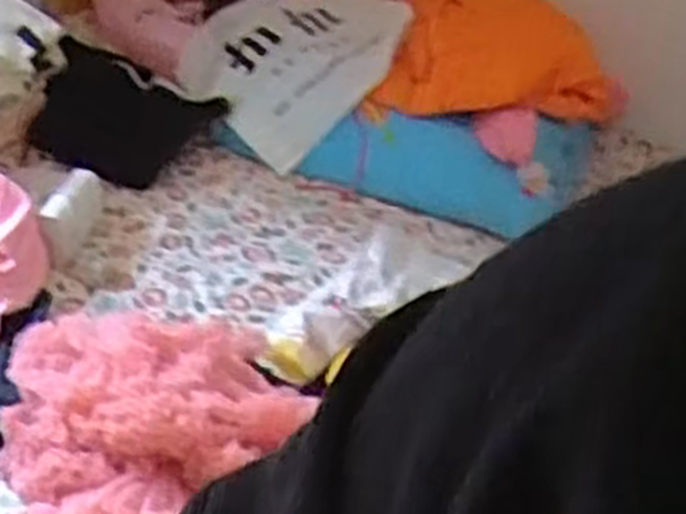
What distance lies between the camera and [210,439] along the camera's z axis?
3.643 feet

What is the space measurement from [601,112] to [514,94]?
0.174 meters

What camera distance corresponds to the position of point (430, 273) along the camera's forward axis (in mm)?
1695

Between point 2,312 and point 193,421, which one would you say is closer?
point 193,421

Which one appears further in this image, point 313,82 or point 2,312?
point 313,82

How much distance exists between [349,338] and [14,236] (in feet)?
1.573

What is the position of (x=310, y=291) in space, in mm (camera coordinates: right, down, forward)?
(-48, 51, 1570)

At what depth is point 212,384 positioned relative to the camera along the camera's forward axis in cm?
117.6

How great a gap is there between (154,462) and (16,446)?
0.529 ft

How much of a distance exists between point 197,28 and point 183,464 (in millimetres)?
1079

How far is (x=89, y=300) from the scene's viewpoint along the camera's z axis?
4.835 feet

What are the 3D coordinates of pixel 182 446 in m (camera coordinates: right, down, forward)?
(-0.169, 0.200, 1.114)

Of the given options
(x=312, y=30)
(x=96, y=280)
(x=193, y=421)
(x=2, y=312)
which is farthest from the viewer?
(x=312, y=30)

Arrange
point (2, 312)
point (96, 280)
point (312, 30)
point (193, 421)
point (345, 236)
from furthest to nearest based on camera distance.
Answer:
point (312, 30) → point (345, 236) → point (96, 280) → point (2, 312) → point (193, 421)

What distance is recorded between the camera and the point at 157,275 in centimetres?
152.8

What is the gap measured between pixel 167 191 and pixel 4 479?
2.205 feet

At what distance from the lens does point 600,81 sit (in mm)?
1838

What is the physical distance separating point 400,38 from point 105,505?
1110 millimetres

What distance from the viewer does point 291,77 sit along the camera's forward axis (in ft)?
6.131

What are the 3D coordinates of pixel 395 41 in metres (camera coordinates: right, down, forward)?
(0.093, -0.386, 1.890)

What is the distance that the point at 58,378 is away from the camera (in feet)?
3.857

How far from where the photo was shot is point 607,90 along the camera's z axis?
1881 millimetres

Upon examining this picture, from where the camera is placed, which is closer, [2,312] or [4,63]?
[2,312]
